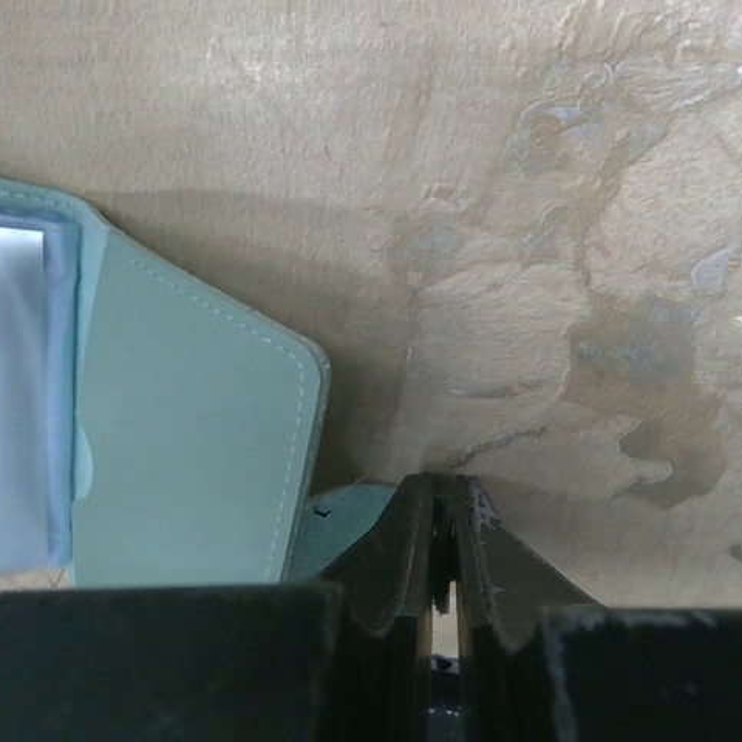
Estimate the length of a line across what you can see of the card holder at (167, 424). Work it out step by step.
Actual size ≈ 8.9 cm
Edge pixels: (30, 568), (64, 193)
Size in the image = √((64 - 30)² + (568 - 193)²) = 377 px
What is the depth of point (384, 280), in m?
0.137
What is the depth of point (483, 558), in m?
0.094
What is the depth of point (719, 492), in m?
0.142
